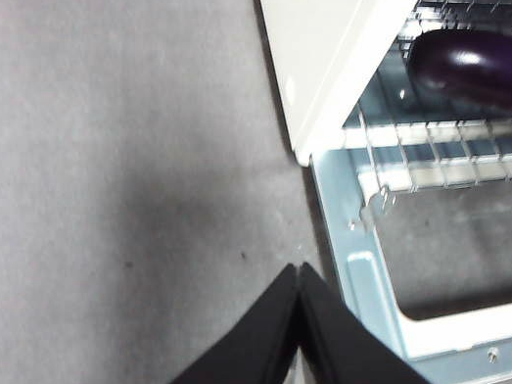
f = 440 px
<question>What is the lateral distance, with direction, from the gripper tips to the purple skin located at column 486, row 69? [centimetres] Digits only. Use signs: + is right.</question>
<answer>10.0</answer>
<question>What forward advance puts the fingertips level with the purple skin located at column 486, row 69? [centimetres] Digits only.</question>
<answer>13.9</answer>
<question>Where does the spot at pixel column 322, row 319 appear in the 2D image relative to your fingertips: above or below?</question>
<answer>below</answer>
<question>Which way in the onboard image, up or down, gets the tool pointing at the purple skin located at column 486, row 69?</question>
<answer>up</answer>
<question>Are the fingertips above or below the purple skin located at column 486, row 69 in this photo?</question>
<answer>below</answer>
